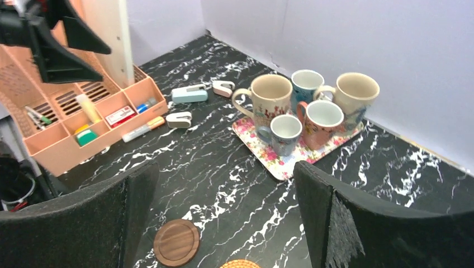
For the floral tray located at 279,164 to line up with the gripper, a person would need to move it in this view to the left.
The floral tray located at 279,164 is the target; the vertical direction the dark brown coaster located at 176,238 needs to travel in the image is up.
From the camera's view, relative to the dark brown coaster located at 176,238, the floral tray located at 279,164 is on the right.
